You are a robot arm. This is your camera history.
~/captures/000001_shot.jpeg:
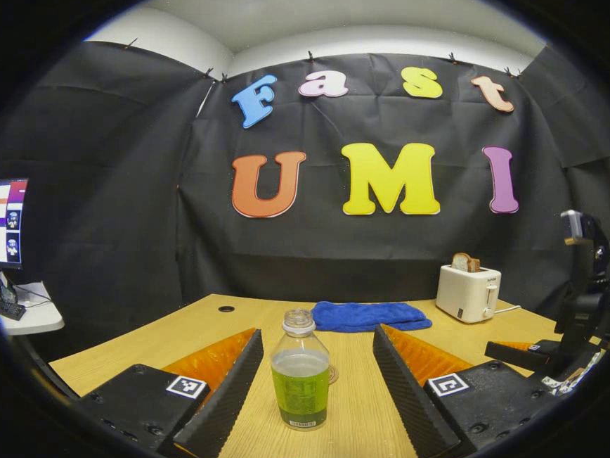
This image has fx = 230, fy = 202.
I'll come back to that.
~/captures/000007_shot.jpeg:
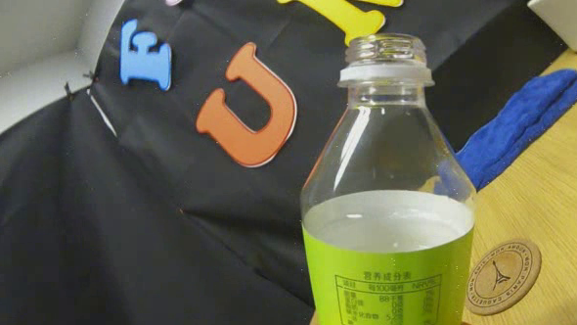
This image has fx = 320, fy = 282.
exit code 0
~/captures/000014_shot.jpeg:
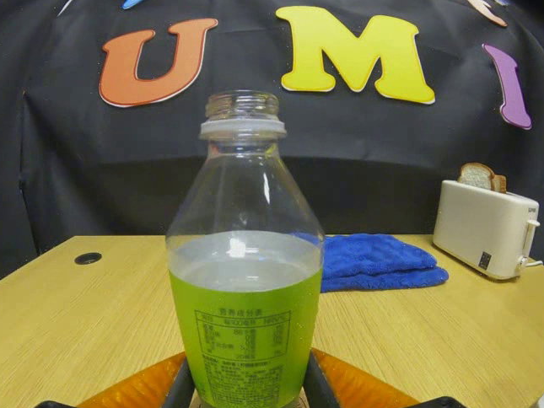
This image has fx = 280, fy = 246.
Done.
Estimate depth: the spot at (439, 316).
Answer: About 9.7 inches.
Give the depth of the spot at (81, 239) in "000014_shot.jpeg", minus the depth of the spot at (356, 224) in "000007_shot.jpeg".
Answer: 16.7 inches.
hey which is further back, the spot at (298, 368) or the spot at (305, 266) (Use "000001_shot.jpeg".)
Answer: The spot at (305, 266).
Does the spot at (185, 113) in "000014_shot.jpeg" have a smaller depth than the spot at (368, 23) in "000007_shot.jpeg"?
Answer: Yes.
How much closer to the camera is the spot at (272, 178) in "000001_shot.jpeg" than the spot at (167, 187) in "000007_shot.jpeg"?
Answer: 5.8 inches.
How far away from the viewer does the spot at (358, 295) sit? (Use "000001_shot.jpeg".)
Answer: About 27.8 inches.
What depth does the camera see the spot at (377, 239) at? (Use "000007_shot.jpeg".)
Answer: About 3.1 inches.
